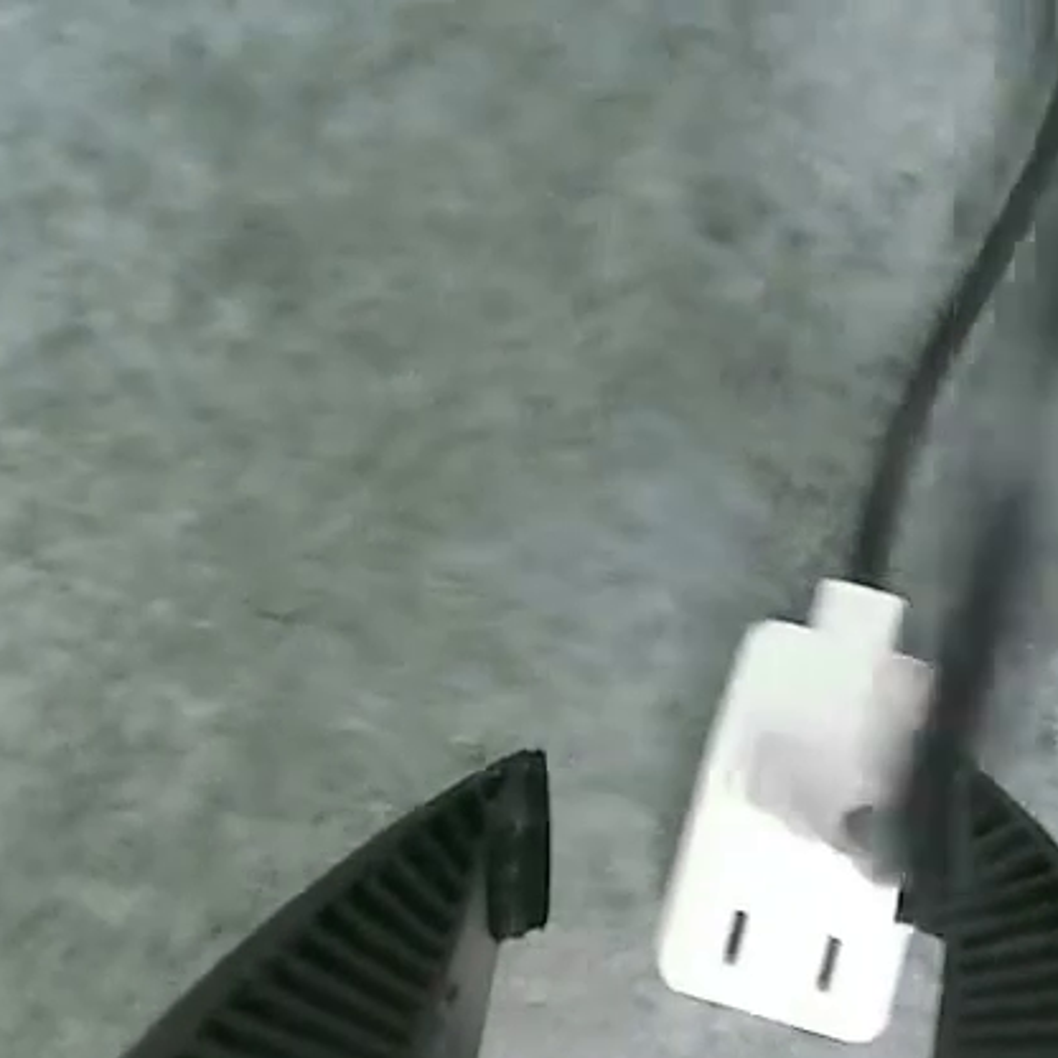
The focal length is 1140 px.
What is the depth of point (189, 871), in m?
0.160
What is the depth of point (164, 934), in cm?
16.1
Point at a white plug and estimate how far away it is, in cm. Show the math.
Location: (784, 932)
Opposite edges: (763, 1014), (872, 591)
Span in the image = sqrt((872 - 763)**2 + (1014 - 591)**2) = 437 px
Real span ~ 6.1 cm
Distance = focal length * real span / span in the image = 1140 * 6.1 / 437 = 15.9 cm
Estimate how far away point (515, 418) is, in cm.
15.7
